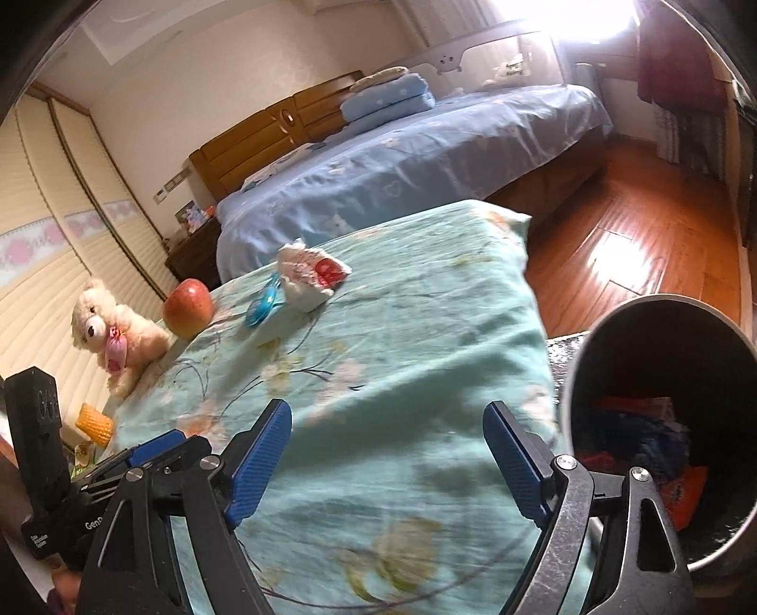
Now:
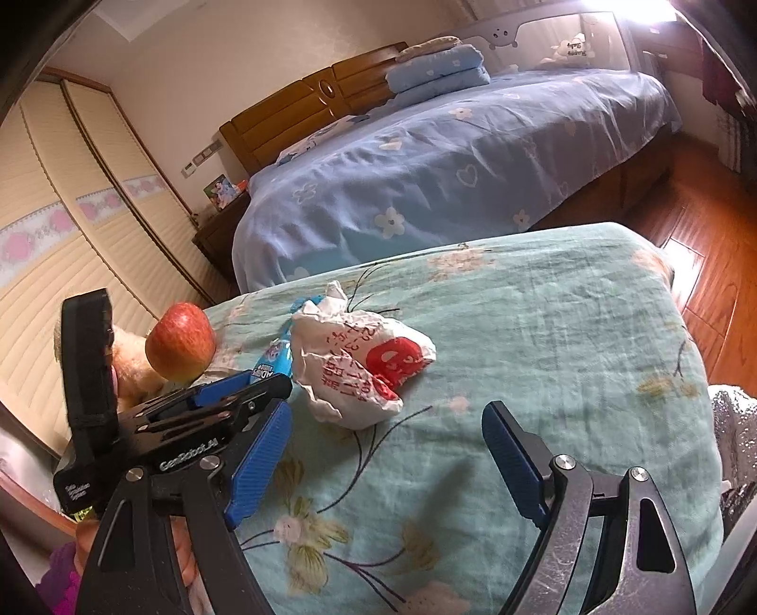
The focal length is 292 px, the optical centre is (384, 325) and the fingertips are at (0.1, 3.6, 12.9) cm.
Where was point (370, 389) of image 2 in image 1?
[315, 280]
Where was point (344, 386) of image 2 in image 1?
[302, 278]
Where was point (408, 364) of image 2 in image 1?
[335, 274]
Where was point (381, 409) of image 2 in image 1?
[320, 293]
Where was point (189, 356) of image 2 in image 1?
[197, 313]
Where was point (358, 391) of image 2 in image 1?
[309, 281]
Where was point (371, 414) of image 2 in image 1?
[316, 298]
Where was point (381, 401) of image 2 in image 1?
[321, 287]
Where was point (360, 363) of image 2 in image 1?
[311, 267]
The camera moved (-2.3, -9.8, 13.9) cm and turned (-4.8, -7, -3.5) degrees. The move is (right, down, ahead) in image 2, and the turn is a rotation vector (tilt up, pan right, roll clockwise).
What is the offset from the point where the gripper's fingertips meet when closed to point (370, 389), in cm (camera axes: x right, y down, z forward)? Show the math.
Same point in image 1: (315, 280)
Lens distortion: small
Corrected for the turn = (315, 280) rotated by (4.8, 7, 3.5) degrees = (355, 253)
Disparity in y = 253 − 389 = -136 px
Pixels from centre = 253 − 325 = -72 px
Depth = (focal length × move down − pixels from centre × move ahead) / disparity = (292 × (-9.8) − (-72) × 13.9) / (-136) = (-2861.6 − (-1000.8)) / (-136) = -1860.8 / (-136) = 13.7 cm
Right of the camera = (x − centre x) × depth / focal length = (370 − 384) × 13.7 / 292 = -0.7 cm
Down from the camera = (y − centre y) × depth / focal length = (389 − 325) × 13.7 / 292 = 3.0 cm
From the fingertips = (right, down, depth) − fingertips = (-0.7, 3.0, 13.7) − (0.1, 3.6, 12.9) = (-0.8, -0.6, 0.8) cm
Between the fingers? maybe
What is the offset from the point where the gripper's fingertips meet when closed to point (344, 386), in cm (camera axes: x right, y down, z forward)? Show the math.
Same point in image 1: (302, 278)
Lens distortion: small
Corrected for the turn = (302, 278) rotated by (4.8, 7, 3.5) degrees = (342, 250)
Disparity in y = 250 − 386 = -136 px
Pixels from centre = 250 − 325 = -75 px
Depth = (focal length × move down − pixels from centre × move ahead) / disparity = (292 × (-9.8) − (-75) × 13.9) / (-136) = (-2861.6 − (-1042.5)) / (-136) = -1819.1 / (-136) = 13.4 cm
Right of the camera = (x − centre x) × depth / focal length = (344 − 384) × 13.4 / 292 = -1.8 cm
Down from the camera = (y − centre y) × depth / focal length = (386 − 325) × 13.4 / 292 = 2.8 cm
From the fingertips = (right, down, depth) − fingertips = (-1.8, 2.8, 13.4) − (0.1, 3.6, 12.9) = (-1.9, -0.8, 0.5) cm
Between the fingers? maybe
